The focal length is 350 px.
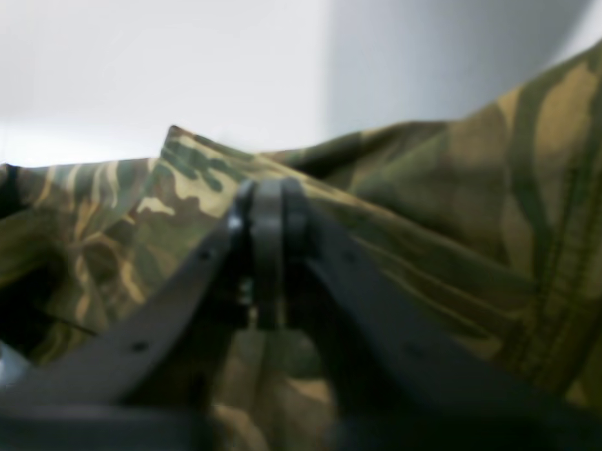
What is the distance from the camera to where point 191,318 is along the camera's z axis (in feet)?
0.212

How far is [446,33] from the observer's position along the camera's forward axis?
0.487ft

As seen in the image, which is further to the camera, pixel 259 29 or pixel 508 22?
pixel 259 29

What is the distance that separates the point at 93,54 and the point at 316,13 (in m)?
0.243

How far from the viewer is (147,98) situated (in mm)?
257

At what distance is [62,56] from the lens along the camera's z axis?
1.152ft

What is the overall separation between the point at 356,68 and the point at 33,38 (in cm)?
45.1

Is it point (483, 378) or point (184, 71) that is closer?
point (483, 378)

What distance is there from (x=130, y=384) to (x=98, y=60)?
349 millimetres

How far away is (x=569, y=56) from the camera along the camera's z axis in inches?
4.92

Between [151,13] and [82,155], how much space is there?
134mm

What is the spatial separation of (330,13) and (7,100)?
474 millimetres

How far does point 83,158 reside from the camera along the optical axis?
11.78 inches

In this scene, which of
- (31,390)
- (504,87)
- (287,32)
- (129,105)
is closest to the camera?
(31,390)

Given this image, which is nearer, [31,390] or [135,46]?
[31,390]

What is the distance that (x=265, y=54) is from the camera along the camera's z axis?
0.200m

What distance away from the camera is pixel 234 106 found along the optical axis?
0.208 metres

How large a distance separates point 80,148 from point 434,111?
29.8cm

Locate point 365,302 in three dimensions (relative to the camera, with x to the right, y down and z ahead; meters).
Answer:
(0.012, 0.015, 0.070)

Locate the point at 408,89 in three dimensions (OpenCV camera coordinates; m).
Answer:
(0.045, -0.058, 0.154)

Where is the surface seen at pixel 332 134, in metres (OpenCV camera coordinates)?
(0.015, -0.043, 0.170)

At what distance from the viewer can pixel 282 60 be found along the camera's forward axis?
0.634 feet

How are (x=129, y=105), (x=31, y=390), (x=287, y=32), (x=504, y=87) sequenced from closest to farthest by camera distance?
(x=31, y=390) → (x=504, y=87) → (x=287, y=32) → (x=129, y=105)
